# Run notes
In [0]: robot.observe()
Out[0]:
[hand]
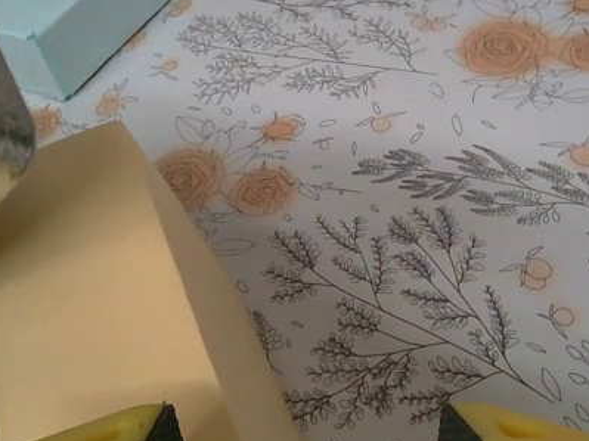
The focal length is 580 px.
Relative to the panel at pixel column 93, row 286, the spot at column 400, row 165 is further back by 13.4 centimeters.
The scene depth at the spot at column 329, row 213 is 24.8 centimeters.
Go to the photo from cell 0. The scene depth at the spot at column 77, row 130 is 31.2 centimeters.
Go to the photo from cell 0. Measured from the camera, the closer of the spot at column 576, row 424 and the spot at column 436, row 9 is the spot at column 576, row 424.
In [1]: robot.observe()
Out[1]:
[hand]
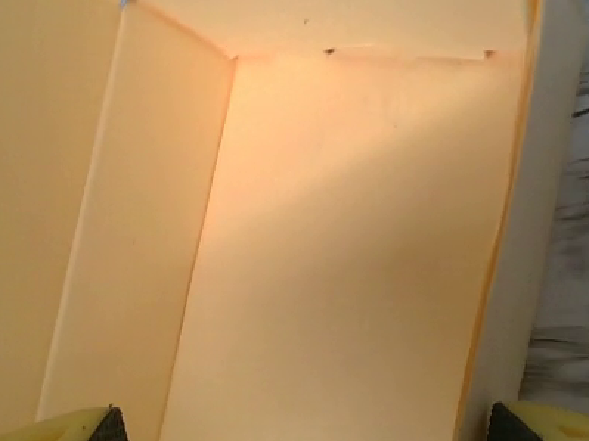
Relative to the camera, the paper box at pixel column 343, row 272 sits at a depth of 14.0 centimeters.
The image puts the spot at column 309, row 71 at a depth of 15.4 centimeters.
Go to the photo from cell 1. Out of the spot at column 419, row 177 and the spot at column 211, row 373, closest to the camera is the spot at column 419, row 177.
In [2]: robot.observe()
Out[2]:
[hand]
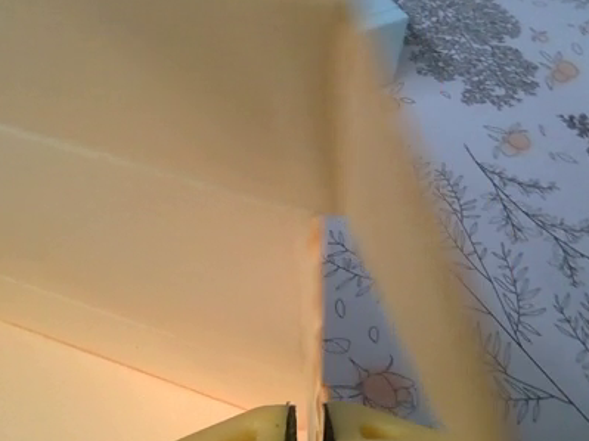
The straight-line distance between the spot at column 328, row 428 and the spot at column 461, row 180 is 18.8 centimeters.
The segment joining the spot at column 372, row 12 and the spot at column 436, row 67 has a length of 5.9 centimeters.
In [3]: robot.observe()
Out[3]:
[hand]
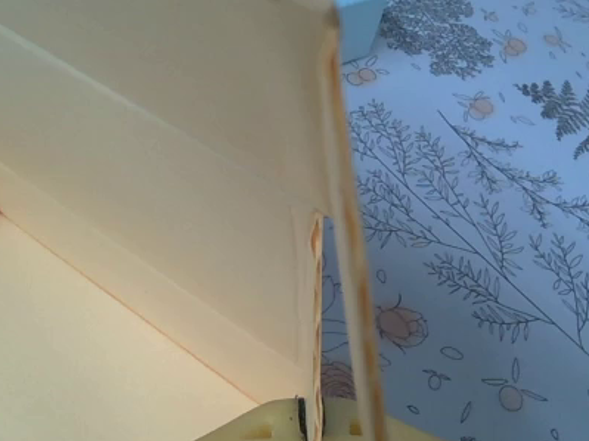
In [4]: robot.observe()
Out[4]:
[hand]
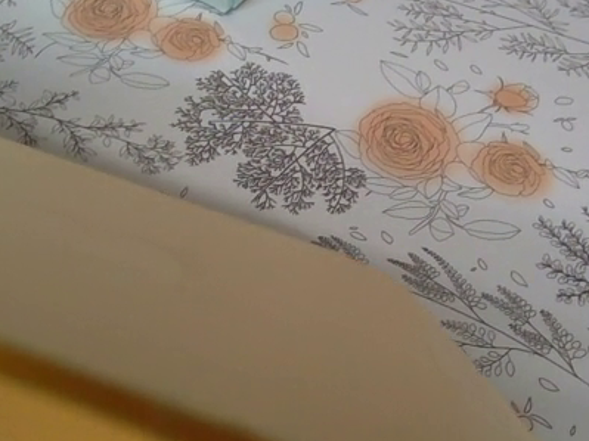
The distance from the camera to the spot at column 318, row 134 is 22.9 centimeters.
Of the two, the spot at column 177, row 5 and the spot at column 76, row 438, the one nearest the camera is the spot at column 76, row 438.
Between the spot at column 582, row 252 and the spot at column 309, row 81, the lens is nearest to the spot at column 582, row 252.
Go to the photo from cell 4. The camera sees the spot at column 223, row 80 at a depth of 24.3 centimeters.
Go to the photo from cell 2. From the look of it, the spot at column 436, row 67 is 28.8 centimeters from the camera.
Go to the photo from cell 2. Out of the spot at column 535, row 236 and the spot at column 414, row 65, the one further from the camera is the spot at column 414, row 65.
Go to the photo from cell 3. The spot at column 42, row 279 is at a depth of 19.7 centimeters.
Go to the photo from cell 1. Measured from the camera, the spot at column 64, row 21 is 13.4 centimeters away.
